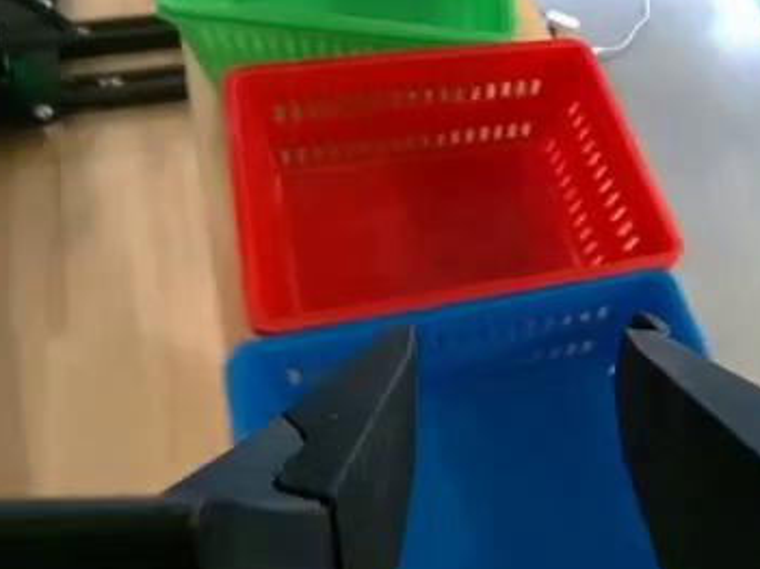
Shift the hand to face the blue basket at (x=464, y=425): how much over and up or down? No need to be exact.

Go 1 cm to the left and 11 cm down.

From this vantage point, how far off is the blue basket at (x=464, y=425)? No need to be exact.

It's about 28 cm away.

